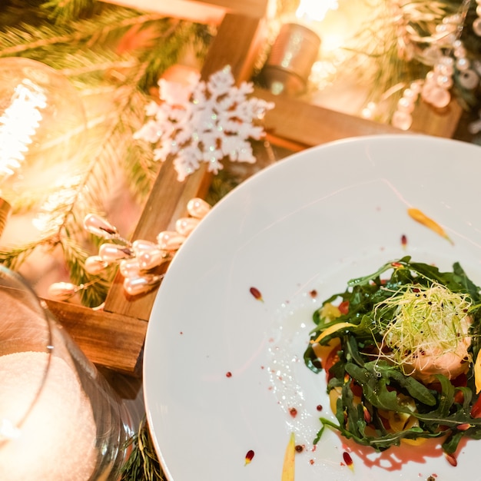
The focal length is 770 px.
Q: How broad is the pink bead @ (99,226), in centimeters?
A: 1.1cm.
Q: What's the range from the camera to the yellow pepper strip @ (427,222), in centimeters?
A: 45.8cm.
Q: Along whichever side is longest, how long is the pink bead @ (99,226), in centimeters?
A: 2.2cm.
